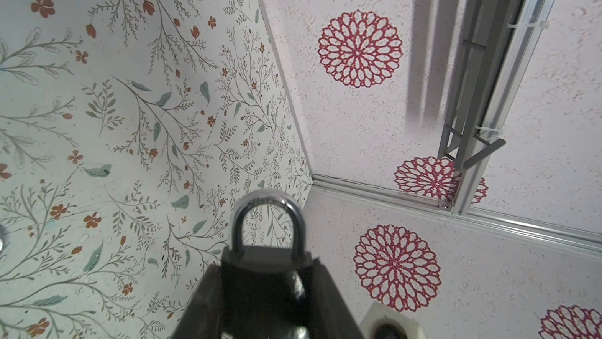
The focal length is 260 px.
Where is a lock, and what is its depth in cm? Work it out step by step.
Location: (265, 275)
Edges: (221, 266), (312, 272)
Apparent size = √((312 - 221)² + (272 - 266)²) = 91 px
Physical size ≈ 3.1 cm
Depth = focal length · physical size / apparent size = 260 · 3.1 / 91 = 8.9 cm
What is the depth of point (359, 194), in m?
0.84
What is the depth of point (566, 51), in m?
0.39
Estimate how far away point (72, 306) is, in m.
0.27
